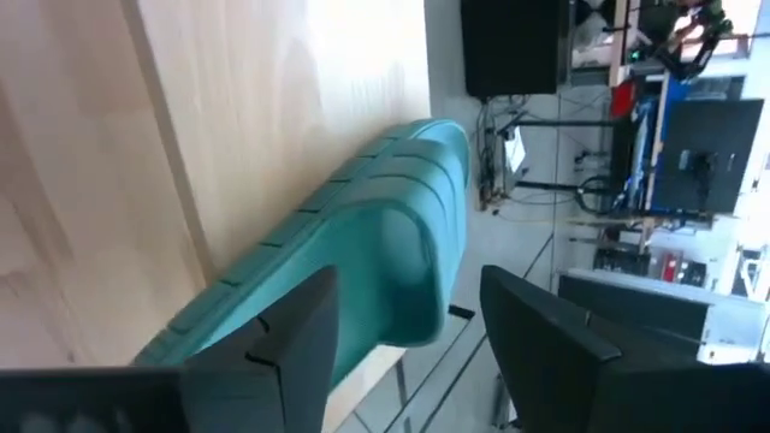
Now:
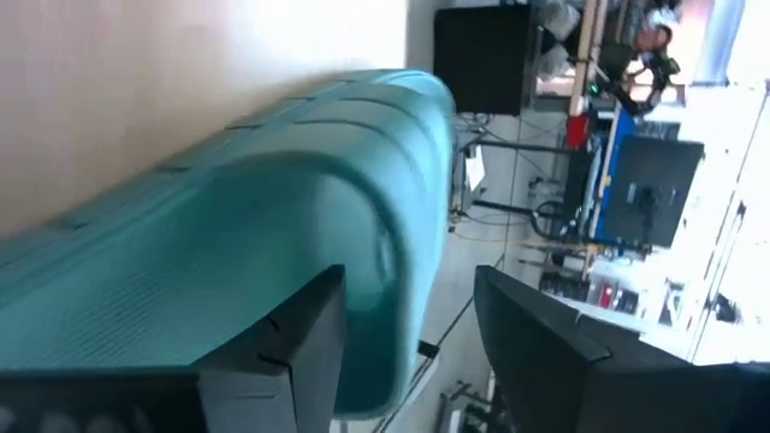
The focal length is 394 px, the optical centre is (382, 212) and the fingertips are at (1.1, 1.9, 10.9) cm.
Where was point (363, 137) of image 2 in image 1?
[407, 184]
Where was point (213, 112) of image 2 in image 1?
[320, 167]
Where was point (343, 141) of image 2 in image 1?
[396, 188]
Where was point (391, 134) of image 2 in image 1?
[423, 179]
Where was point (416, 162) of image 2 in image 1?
[439, 195]
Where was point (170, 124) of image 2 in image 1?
[302, 180]
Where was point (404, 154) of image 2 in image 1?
[432, 191]
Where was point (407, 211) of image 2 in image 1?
[437, 223]
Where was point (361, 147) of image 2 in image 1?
[406, 191]
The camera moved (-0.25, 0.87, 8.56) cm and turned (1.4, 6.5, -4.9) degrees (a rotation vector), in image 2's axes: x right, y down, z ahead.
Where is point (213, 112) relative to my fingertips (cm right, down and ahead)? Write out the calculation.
In image 1: (320, 167)
Lens distortion: small
Corrected for the turn = (320, 167) rotated by (-1.4, -6.5, 4.9) degrees = (277, 169)
Shift in x = 277 - 213 = 64 px
Pixels from centre = 277 - 382 = -105 px
Depth = (focal length * move right - pixels from centre * move ahead) / shift = (394 * (-0.25) - (-105) * 8.56) / 64 = (-98.5 - (-898.8)) / 64 = 800.3 / 64 = 12.5 cm
Right of the camera = (x - centre x) * depth / focal length = (213 - 382) * 12.5 / 394 = -5.4 cm
Down from the camera = (y - centre y) * depth / focal length = (112 - 212) * 12.5 / 394 = -3.2 cm
Offset = (right, down, depth) - fingertips = (-5.4, -3.2, 12.5) - (1.1, 1.9, 10.9) = (-6.5, -5.1, 1.6) cm
Between the fingers? no
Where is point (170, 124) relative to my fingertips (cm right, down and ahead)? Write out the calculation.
In image 1: (302, 180)
Lens distortion: small
Corrected for the turn = (302, 180) rotated by (-1.4, -6.5, 4.9) degrees = (257, 180)
Shift in x = 257 - 170 = 87 px
Pixels from centre = 257 - 382 = -125 px
Depth = (focal length * move right - pixels from centre * move ahead) / shift = (394 * (-0.25) - (-125) * 8.56) / 87 = (-98.5 - (-1070)) / 87 = 971.5 / 87 = 11.2 cm
Right of the camera = (x - centre x) * depth / focal length = (170 - 382) * 11.2 / 394 = -6.0 cm
Down from the camera = (y - centre y) * depth / focal length = (124 - 212) * 11.2 / 394 = -2.5 cm
Offset = (right, down, depth) - fingertips = (-6.0, -2.5, 11.2) - (1.1, 1.9, 10.9) = (-7.1, -4.4, 0.3) cm
Between the fingers? no
